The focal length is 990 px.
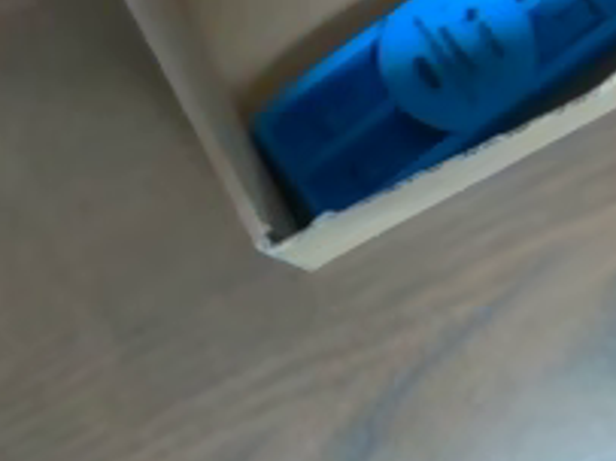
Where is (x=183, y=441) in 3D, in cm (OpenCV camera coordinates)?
(-4.2, 7.6, 36.4)

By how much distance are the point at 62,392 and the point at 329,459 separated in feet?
0.323

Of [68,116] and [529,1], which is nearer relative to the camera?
[529,1]

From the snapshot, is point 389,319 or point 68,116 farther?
point 68,116

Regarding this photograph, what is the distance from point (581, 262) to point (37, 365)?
0.199 metres

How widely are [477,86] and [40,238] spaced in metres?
0.167

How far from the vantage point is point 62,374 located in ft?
1.225

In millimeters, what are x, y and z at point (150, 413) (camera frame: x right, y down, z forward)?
(-54, 66, 367)

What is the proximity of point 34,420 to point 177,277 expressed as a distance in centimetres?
7.1

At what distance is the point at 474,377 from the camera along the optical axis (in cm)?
35.1

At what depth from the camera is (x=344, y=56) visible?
34.5 centimetres

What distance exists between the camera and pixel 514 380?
0.348 metres

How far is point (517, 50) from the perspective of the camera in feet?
1.091

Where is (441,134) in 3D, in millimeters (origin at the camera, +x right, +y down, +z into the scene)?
(47, -33, 339)

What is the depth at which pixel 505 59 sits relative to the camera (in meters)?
0.333

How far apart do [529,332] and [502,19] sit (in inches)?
4.36

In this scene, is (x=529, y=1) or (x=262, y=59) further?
(x=262, y=59)

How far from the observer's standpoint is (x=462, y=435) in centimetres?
34.9

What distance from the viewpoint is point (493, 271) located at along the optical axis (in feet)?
1.160

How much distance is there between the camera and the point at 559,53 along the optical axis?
0.334 meters

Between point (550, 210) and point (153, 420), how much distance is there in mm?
162
